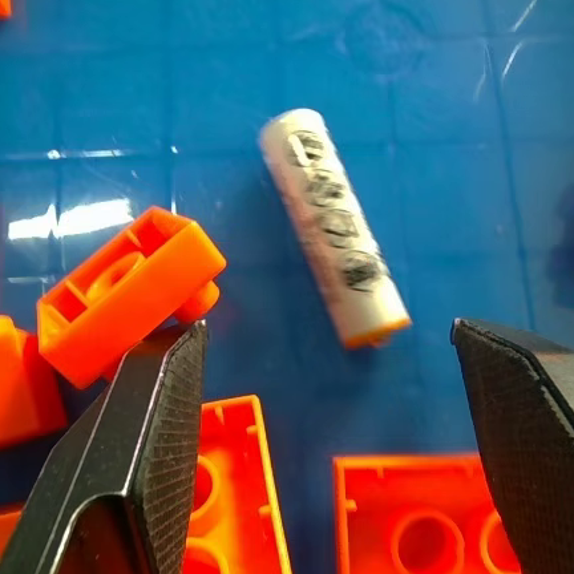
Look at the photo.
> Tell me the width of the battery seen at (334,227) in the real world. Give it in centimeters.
I'd estimate 1.4 cm.
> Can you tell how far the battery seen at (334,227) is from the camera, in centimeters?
The depth is 11.2 cm.
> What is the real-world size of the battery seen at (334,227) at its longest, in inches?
Maybe 2.2 in.
